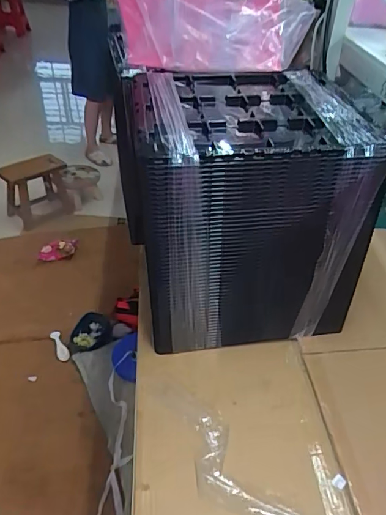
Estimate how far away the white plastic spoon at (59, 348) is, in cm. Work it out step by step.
Edges: (55, 330), (65, 362)
Actual size parallel to the image plane ~ 13.1 cm
Apparent size = sqrt((65 - 55)**2 + (362 - 330)**2) = 34 px
Focal length ~ 430 px
Depth = focal length * actual size / apparent size = 430 * 13.1 / 34 = 165.7 cm
